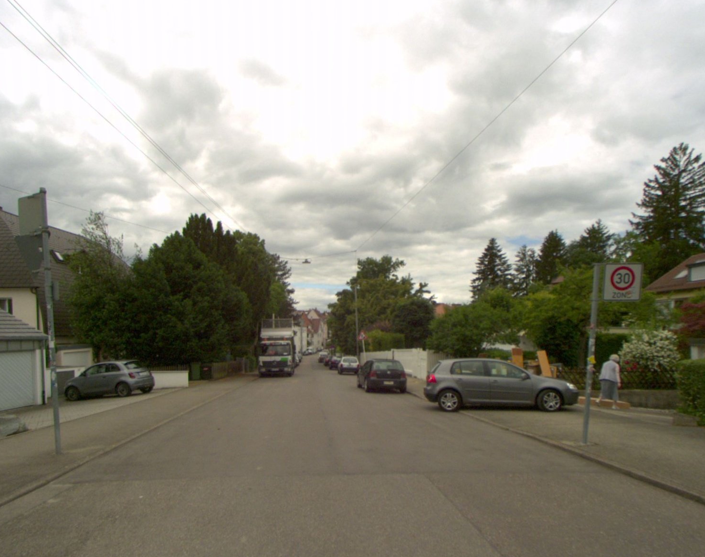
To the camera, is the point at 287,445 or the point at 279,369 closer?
the point at 287,445

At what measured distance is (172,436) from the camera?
8.69 m

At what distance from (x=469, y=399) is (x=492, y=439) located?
370 centimetres

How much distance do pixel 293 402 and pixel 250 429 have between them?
5.08 meters

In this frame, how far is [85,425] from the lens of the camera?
367 inches

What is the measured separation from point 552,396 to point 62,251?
30.3 meters

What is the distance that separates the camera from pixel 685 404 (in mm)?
9234

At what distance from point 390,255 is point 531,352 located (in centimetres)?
4203

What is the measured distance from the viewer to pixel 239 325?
984 inches

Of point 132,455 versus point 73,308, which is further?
point 73,308

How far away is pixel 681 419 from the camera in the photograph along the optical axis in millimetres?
9166

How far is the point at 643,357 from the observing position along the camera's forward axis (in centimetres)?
1523

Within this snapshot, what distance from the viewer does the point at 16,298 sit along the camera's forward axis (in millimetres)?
23686

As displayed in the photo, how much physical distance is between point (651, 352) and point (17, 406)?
22.5m

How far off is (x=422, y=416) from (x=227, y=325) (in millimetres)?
16229

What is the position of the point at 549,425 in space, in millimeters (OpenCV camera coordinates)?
(4383, 3265, 9488)

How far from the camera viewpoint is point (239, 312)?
82.9 feet

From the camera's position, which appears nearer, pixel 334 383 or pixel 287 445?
pixel 287 445

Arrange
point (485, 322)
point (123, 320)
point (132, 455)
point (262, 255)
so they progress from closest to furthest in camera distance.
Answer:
point (132, 455) < point (485, 322) < point (123, 320) < point (262, 255)

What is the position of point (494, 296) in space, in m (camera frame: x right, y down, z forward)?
(11.49, 1.62, 36.19)

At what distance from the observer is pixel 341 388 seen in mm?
20000

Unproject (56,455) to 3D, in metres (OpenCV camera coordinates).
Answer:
(-4.71, 2.77, 6.32)

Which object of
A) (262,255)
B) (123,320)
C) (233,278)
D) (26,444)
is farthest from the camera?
(262,255)
